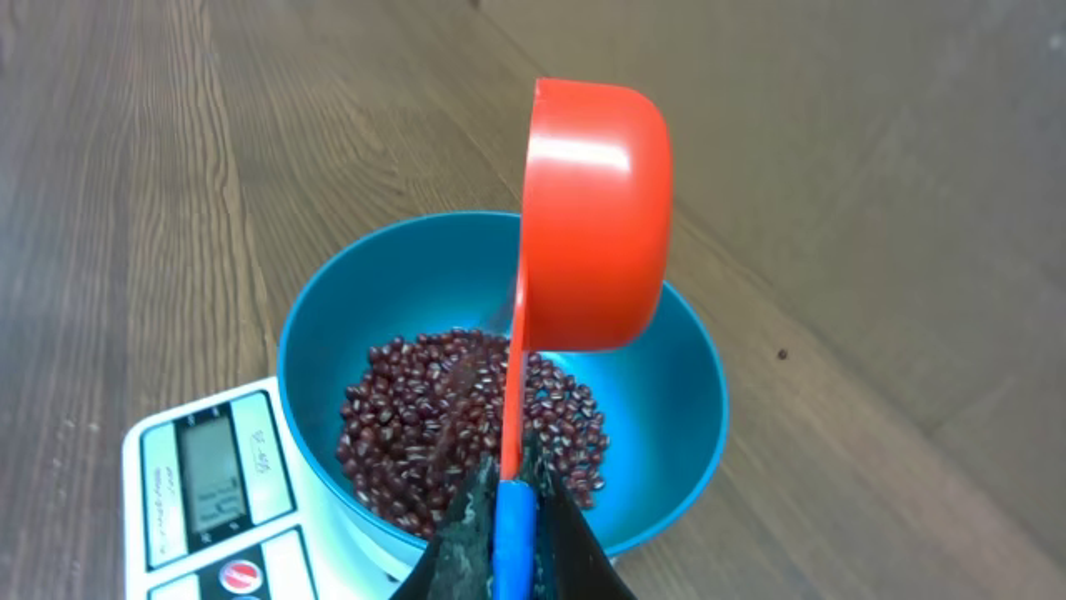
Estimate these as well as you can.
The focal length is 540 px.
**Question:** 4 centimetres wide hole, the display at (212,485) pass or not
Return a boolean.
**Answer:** true

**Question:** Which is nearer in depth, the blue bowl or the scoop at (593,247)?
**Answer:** the scoop

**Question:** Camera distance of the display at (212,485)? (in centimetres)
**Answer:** 23.1 centimetres

